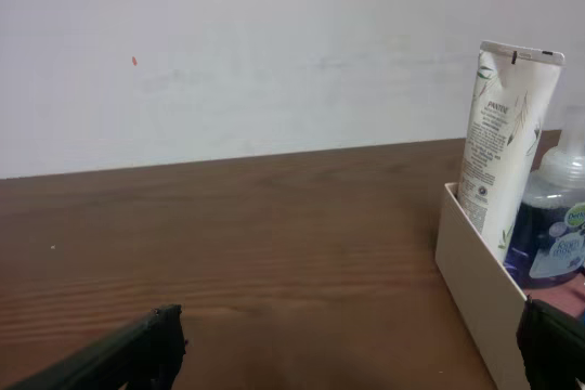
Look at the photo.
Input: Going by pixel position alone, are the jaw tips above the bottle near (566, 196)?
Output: no
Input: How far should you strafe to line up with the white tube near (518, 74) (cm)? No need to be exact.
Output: 12 cm to the right
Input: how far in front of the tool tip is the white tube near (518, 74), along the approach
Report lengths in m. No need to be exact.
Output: 0.18 m
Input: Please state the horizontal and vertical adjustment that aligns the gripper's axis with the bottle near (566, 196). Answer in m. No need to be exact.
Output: 0.18 m to the right / 0.05 m down
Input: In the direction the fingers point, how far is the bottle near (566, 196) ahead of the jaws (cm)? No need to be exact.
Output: 18 cm
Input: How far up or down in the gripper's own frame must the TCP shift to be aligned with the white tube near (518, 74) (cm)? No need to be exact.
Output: 4 cm up
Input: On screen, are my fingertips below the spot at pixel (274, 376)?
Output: no
